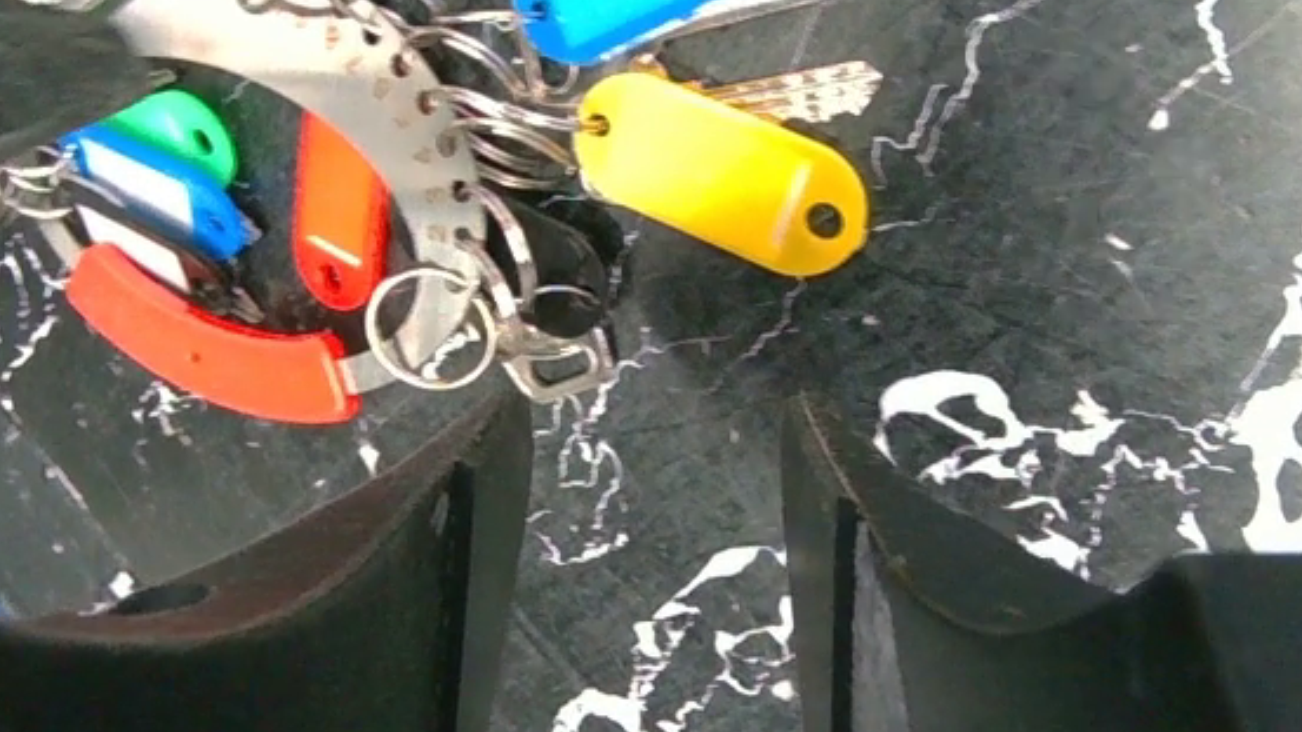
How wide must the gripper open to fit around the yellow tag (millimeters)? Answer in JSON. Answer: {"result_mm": 21}
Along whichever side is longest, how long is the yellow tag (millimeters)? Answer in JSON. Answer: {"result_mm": 50}
